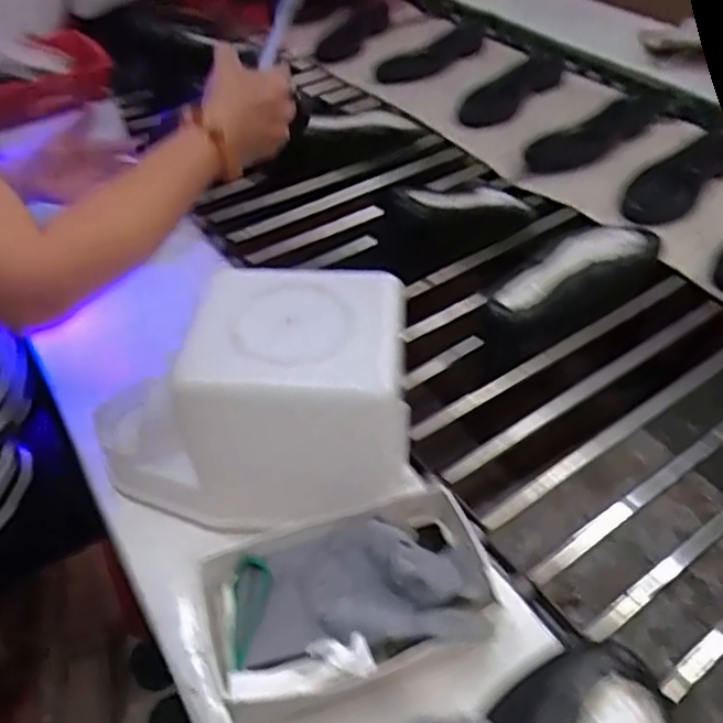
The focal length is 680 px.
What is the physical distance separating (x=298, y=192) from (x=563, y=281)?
468mm

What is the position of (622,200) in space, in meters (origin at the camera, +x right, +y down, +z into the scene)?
(0.364, -0.225, 0.942)

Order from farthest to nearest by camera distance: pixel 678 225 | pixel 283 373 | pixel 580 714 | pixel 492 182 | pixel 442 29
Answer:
pixel 442 29
pixel 492 182
pixel 678 225
pixel 283 373
pixel 580 714

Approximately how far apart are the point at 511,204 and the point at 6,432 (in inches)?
24.69

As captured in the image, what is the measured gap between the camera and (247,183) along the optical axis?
99.0cm

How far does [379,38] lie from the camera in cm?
154.7

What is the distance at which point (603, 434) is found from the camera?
2.136 ft

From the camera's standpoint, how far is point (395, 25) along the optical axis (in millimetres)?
1588

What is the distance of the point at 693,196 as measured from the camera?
95.4 centimetres

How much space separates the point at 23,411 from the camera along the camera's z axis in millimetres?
650

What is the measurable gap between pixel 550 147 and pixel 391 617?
2.839 feet

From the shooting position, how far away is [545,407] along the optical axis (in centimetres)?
67.6

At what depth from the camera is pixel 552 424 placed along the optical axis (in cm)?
66.2

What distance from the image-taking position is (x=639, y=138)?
3.532 feet

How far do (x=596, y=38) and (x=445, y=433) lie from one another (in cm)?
113.5

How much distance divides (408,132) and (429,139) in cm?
3.8

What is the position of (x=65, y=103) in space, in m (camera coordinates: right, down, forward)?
(-0.444, -0.388, 1.014)

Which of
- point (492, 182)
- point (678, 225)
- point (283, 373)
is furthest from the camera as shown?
point (492, 182)

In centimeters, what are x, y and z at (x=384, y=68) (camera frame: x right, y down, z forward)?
(4.5, -58.7, 135.5)

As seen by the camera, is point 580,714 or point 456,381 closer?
point 580,714

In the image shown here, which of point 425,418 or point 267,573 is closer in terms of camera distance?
point 267,573

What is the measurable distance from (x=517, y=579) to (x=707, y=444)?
0.253 meters

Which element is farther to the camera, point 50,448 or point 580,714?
point 50,448
